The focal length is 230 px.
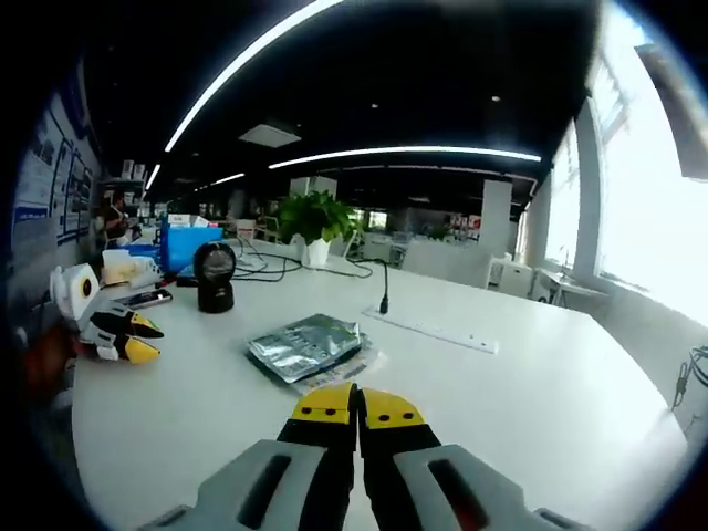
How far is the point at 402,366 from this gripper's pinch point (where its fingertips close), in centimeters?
21.2

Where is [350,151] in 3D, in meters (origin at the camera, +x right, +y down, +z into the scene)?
(-0.317, -2.331, 4.059)

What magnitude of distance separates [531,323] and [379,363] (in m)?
0.480

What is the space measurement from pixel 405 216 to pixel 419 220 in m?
0.359

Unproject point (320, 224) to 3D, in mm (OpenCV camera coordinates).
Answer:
(-180, -189, 884)

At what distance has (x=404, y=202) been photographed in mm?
5452

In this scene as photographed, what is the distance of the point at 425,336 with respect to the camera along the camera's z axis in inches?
16.77

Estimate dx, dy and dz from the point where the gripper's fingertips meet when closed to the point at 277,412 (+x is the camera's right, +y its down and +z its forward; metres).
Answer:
(-0.104, 0.089, 0.071)

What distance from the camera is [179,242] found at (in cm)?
56.9

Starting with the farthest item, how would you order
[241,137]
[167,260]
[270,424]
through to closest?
[241,137], [167,260], [270,424]

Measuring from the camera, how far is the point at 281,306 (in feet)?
1.597

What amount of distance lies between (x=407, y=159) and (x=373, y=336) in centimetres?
484.8

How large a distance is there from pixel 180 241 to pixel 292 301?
1.487ft

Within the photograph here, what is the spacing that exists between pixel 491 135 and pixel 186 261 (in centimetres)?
382.8

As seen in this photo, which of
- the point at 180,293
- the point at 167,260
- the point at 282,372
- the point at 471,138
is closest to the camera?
the point at 282,372

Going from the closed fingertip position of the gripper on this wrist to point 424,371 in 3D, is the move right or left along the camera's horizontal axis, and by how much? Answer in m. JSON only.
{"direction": "right", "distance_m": 0.072}

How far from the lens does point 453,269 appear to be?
1067 mm

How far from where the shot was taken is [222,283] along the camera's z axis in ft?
1.317

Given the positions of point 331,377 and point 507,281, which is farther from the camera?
point 507,281

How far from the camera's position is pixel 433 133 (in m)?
3.152

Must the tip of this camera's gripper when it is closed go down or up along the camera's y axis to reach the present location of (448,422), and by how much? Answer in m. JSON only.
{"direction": "down", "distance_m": 0.108}

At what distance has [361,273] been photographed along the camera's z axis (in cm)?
90.8

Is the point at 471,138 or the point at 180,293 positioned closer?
the point at 180,293

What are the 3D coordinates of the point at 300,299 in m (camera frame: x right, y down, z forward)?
(-0.161, 0.064, 0.554)

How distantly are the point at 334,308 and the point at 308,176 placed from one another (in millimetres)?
5782

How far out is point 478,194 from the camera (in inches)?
197.31

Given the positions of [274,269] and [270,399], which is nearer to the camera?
[270,399]
